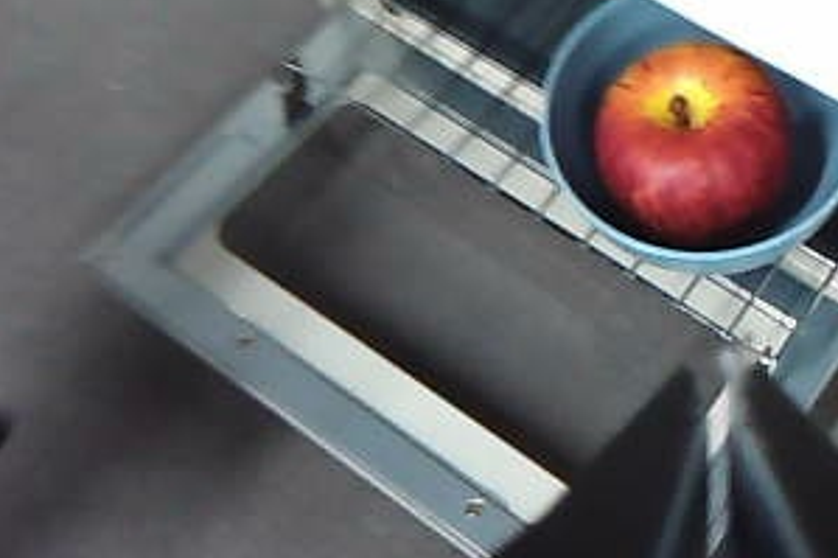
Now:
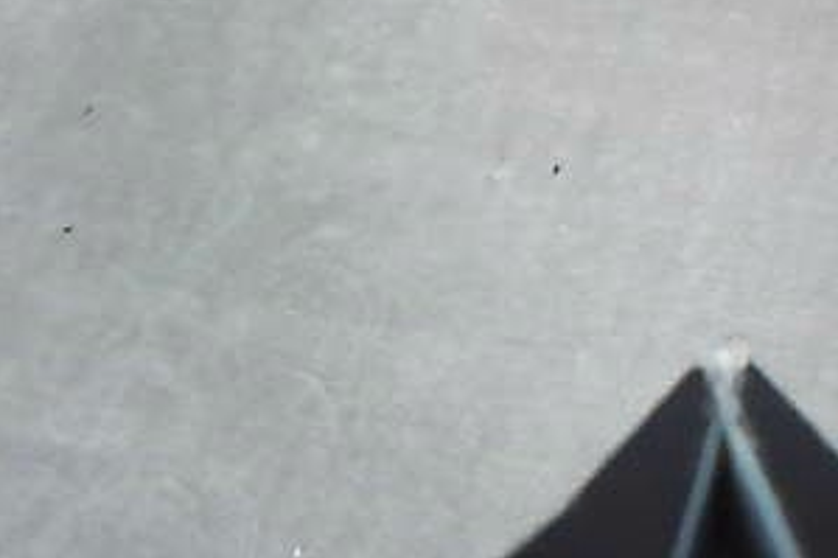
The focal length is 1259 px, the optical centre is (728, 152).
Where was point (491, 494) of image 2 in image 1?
out of view
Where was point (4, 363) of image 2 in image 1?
out of view
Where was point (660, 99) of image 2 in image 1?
out of view
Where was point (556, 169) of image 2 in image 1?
out of view
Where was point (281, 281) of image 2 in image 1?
out of view
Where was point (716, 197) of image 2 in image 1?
out of view
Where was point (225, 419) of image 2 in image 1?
out of view
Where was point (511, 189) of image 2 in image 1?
out of view
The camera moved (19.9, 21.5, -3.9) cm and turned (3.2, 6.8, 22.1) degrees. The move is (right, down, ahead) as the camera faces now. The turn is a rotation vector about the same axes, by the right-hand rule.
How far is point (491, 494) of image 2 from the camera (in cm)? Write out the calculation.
Match in image 1: out of view, so can't triangulate
Depth by eye ≈ 44.4 cm
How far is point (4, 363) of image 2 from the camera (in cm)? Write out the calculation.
Match in image 1: out of view, so can't triangulate
Depth by eye ≈ 49.2 cm
